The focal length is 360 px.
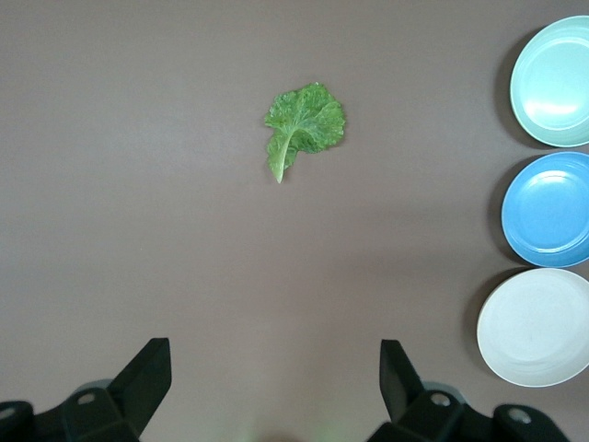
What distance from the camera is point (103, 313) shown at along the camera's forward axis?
66.4cm

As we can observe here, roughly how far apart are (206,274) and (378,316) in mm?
324

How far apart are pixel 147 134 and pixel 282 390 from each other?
53.1 centimetres

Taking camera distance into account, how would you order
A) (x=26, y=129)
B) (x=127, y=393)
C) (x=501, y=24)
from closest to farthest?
1. (x=127, y=393)
2. (x=501, y=24)
3. (x=26, y=129)

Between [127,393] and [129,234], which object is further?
[129,234]

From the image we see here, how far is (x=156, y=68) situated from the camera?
0.59 meters

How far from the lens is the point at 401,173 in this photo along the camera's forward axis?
615 millimetres

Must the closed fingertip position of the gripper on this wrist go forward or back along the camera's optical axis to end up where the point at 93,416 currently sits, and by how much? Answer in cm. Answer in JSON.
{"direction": "back", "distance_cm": 6.8}

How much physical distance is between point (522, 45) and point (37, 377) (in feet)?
3.47

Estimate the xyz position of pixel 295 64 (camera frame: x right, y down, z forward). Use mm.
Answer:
(-3, -265, 589)

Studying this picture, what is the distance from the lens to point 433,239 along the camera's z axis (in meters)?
0.63

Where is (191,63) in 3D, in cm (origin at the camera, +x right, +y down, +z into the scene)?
(-17.6, -27.0, 59.1)

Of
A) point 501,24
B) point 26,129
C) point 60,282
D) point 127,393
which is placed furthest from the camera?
point 60,282

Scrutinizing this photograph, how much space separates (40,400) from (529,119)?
1032 mm

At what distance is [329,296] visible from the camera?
2.138 feet

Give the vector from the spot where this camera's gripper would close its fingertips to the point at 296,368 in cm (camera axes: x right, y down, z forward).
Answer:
(0.9, 21.0, 51.1)

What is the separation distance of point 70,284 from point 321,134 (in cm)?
53.4

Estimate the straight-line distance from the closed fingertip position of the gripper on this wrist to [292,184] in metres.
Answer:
0.48

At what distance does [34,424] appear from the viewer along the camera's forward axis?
0.10 meters

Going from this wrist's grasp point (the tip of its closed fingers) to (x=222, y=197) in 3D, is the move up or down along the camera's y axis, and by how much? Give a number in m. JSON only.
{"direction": "up", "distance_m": 0.110}

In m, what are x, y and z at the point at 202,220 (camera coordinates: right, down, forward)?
(-0.168, -0.008, 0.633)

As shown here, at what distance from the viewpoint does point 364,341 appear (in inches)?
26.14

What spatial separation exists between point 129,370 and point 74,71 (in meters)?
0.65

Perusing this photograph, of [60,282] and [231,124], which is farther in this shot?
[60,282]

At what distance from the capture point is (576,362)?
2.113 feet

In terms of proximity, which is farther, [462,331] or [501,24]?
[462,331]

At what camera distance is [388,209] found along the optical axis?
62.5 cm
